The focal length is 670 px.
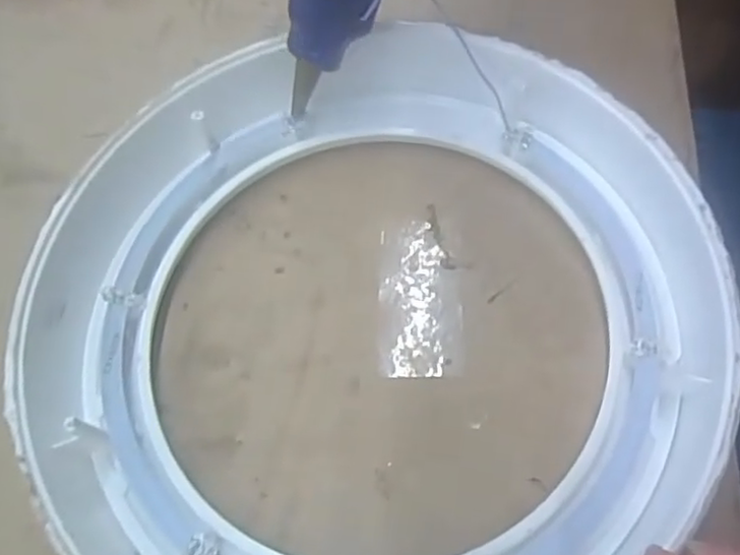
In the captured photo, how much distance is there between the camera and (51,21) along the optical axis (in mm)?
310

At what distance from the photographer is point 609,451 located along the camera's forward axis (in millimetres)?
208

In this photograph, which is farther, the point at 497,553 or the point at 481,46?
the point at 481,46

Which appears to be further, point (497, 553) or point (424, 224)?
point (424, 224)

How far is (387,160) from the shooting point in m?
0.263

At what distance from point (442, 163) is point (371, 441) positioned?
0.110 m

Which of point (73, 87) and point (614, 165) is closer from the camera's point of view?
point (614, 165)

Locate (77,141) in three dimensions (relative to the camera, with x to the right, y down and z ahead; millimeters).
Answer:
(-117, -54, 281)

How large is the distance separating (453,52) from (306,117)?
0.198 feet

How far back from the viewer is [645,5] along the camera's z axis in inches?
11.23

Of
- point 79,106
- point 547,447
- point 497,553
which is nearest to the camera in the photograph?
point 497,553

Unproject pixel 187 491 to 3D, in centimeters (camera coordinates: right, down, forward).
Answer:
(-5.7, 6.7, 21.2)

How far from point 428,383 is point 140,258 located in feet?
0.360

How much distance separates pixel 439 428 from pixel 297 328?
0.201 feet

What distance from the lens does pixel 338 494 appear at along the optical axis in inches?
8.44

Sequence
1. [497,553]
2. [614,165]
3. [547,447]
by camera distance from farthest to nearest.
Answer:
[614,165]
[547,447]
[497,553]

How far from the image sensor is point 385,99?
0.259 metres

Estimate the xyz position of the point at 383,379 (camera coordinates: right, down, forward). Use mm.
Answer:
(5, 35, 231)

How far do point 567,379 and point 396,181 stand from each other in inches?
3.88

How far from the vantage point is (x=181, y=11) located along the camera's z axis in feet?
1.003

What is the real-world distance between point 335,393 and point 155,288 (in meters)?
0.074

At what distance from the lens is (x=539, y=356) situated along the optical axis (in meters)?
0.228

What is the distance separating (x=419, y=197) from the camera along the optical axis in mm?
258
